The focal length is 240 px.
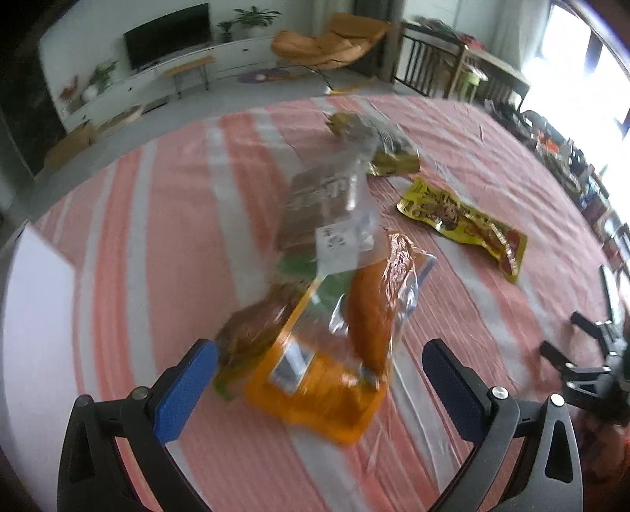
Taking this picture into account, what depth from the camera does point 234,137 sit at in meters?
0.29

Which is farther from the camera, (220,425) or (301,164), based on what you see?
(301,164)

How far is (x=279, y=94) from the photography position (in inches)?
57.24

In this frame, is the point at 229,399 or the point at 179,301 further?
the point at 179,301

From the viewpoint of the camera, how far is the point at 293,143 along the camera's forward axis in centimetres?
28.4

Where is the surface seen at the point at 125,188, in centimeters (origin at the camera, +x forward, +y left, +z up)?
(24.4, 26.8, 11.5)

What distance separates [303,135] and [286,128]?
1.28 inches

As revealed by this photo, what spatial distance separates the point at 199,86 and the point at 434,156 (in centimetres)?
243.1

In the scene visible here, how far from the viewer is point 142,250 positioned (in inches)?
7.90

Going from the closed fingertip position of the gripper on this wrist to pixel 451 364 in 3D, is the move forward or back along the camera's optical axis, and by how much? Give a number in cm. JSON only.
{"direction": "back", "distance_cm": 5.0}

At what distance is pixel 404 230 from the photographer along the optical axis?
0.740ft

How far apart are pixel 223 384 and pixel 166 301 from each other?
0.09m

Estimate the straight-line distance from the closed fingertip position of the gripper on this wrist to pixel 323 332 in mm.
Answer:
17

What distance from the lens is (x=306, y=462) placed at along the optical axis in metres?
0.13

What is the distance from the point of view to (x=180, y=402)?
69mm

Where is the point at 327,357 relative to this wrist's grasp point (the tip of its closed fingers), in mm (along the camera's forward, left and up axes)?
(12, -6, -18)

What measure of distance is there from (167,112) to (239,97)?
2.153 feet

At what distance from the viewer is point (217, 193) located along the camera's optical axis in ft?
0.78

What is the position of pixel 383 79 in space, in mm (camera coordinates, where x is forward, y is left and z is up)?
(1743, -636, 1852)

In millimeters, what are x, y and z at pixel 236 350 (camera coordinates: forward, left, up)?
(147, 53, -52)

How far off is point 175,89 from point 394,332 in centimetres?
261.5

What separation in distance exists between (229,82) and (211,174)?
2.27 m

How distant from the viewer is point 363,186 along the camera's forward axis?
18.2 centimetres

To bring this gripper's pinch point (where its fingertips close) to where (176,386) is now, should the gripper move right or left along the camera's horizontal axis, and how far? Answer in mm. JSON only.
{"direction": "left", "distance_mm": 50}

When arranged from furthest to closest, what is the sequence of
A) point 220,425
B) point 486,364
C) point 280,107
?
1. point 280,107
2. point 486,364
3. point 220,425

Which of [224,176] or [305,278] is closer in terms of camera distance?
[305,278]

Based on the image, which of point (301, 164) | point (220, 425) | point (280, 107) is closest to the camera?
point (220, 425)
